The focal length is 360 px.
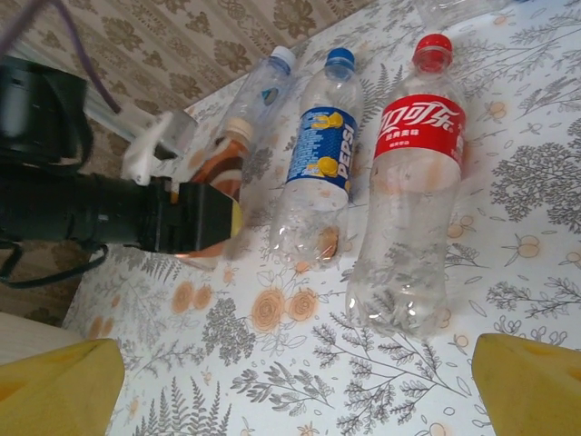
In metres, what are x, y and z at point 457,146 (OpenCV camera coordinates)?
(0.111, -0.048, 0.239)

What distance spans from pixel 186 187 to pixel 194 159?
0.30m

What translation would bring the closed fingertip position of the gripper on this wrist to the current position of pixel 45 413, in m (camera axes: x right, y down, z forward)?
(-0.048, 0.002, -0.027)

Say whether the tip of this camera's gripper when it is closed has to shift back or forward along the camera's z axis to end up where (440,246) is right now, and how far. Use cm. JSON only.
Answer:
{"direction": "forward", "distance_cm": 13.7}

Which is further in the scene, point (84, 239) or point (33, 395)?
point (84, 239)

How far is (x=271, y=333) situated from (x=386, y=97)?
256 mm

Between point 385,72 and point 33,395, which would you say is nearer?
point 33,395

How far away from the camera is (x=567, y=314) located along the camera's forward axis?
193 millimetres

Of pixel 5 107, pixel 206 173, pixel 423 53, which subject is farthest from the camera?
pixel 206 173

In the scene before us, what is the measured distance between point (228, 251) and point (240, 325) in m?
0.10

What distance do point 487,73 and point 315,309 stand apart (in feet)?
0.81

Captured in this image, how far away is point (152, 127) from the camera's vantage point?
31.1 centimetres

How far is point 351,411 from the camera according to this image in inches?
9.62

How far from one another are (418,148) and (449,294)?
10.0cm

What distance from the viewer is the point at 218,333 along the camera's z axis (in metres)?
0.36

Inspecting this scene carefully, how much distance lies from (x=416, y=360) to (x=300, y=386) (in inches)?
3.76

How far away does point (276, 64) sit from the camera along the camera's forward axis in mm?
467

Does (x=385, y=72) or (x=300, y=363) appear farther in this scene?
(x=385, y=72)

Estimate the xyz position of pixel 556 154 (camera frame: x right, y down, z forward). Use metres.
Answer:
(0.175, -0.042, 0.233)

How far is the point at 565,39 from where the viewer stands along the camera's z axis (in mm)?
264

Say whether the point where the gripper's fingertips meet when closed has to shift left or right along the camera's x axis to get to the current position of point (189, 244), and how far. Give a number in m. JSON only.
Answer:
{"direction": "left", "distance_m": 0.088}

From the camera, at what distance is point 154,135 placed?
0.987ft

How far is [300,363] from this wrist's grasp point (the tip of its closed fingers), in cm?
21.1

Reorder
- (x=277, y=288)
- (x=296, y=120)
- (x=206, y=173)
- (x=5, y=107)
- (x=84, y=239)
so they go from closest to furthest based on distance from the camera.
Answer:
(x=5, y=107) < (x=84, y=239) < (x=277, y=288) < (x=206, y=173) < (x=296, y=120)

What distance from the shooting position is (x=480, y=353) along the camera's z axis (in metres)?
0.09

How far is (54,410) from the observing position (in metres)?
0.07

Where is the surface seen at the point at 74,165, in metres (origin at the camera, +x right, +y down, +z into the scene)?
(-0.160, -0.038, 0.258)
